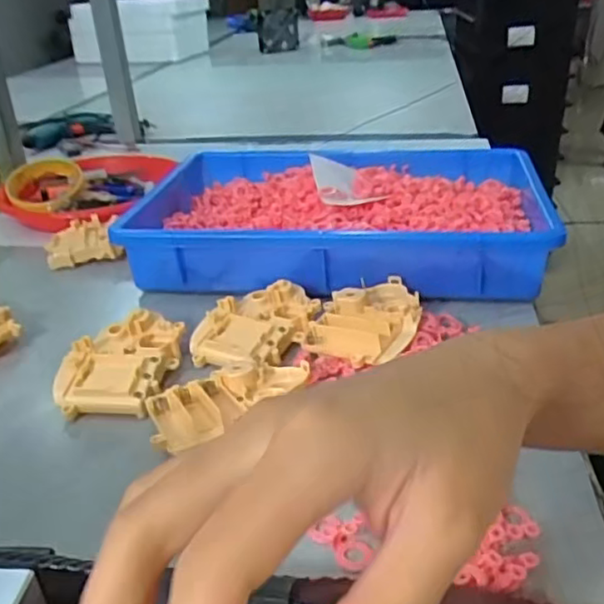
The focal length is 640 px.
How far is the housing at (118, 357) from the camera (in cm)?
43.3
